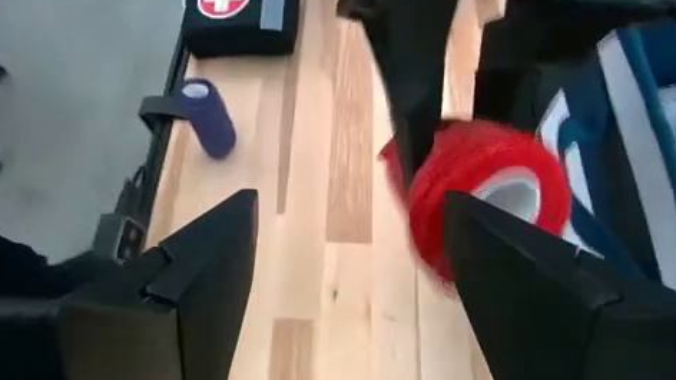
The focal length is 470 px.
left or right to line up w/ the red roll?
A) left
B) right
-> B) right
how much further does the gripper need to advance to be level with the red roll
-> 20 millimeters
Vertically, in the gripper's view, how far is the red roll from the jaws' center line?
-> 2 millimeters up
